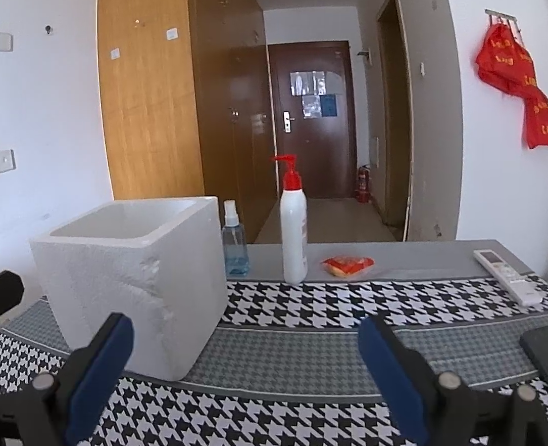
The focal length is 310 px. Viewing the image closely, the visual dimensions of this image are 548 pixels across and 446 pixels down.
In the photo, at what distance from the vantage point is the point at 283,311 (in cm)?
39.9

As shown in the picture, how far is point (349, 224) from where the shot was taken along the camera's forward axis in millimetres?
2889

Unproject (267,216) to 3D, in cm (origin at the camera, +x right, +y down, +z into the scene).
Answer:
(-6.2, -7.0, 322.1)

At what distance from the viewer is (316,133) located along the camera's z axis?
363.3 cm

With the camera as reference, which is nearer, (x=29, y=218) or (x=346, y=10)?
(x=29, y=218)

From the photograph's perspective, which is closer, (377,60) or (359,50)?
(377,60)

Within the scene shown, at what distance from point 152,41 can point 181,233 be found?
1442mm

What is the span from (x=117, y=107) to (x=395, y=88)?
217.9 centimetres

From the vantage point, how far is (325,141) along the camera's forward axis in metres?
3.645

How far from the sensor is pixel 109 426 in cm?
21.0

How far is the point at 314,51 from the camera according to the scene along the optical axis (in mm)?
3314

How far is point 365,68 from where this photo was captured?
323.7cm

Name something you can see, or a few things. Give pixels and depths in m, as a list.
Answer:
- spray bottle (235, 240): 0.491 m
- small orange packet (347, 266): 0.468 m
- pump bottle (293, 236): 0.444 m
- remote (506, 274): 0.386 m

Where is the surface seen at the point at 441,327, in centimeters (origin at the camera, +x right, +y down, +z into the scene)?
(21.0, 12.7, 32.9)

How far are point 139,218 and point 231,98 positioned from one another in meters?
1.772

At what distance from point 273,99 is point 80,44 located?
8.718 feet

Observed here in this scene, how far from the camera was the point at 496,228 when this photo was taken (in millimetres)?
1214

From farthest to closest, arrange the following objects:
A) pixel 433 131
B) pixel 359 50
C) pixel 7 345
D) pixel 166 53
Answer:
pixel 359 50, pixel 433 131, pixel 166 53, pixel 7 345
